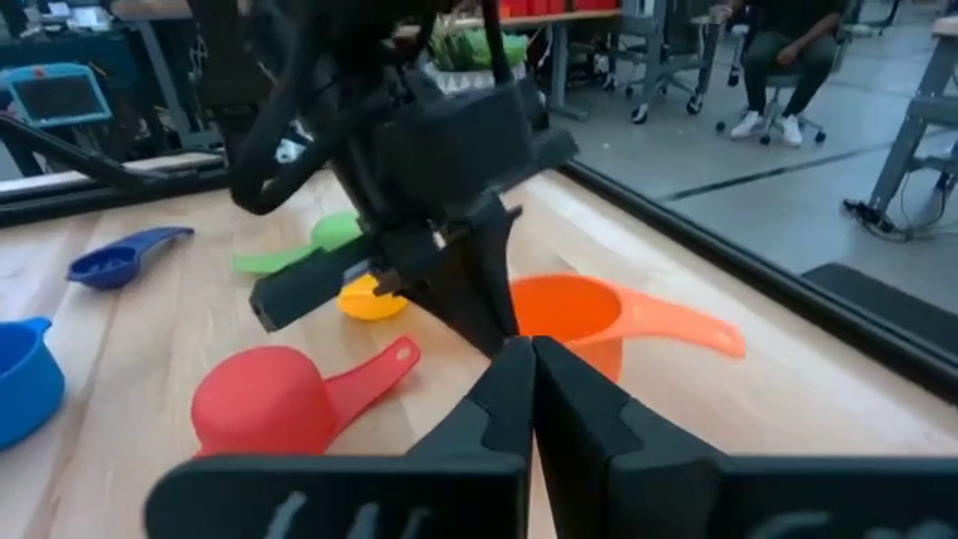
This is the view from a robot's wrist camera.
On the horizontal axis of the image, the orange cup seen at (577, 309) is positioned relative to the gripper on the right.
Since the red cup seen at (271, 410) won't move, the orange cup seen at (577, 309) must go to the left in the image to meet it.
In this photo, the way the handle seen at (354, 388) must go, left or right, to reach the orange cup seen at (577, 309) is right.
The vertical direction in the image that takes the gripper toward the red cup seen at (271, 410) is down.
